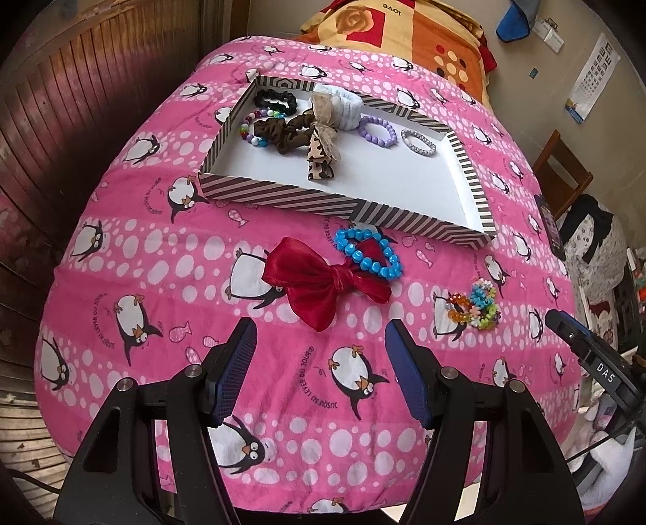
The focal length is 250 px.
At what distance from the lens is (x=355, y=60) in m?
0.410

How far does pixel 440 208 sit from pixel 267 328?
0.251 m

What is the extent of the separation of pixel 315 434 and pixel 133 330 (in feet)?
0.553

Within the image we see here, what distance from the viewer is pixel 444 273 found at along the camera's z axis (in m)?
0.248

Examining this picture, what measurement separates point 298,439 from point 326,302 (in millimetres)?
112

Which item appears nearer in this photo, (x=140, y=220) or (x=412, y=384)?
(x=412, y=384)

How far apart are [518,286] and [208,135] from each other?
0.462 metres

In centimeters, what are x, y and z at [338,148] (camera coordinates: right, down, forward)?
(2.4, -14.5, 28.8)

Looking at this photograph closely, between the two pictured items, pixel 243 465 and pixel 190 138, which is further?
pixel 190 138

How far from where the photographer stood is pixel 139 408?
55 mm

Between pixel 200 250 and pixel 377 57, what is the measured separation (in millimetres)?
554

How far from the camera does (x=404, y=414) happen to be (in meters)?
0.177

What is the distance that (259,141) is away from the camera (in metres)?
0.256

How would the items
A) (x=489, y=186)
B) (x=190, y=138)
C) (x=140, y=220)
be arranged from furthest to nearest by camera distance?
(x=489, y=186) > (x=190, y=138) > (x=140, y=220)

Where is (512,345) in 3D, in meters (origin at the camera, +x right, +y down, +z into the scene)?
(0.241, 0.102, 0.230)

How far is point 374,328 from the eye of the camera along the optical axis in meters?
0.207

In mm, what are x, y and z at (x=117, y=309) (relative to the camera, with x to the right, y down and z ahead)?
(-174, 39, 159)

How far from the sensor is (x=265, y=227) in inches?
8.80

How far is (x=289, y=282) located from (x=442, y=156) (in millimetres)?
328

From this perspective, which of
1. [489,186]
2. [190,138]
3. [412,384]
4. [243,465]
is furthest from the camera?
[489,186]

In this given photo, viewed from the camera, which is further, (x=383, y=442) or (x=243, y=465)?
(x=383, y=442)

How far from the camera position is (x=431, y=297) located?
0.232 m

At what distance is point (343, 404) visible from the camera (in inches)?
6.84
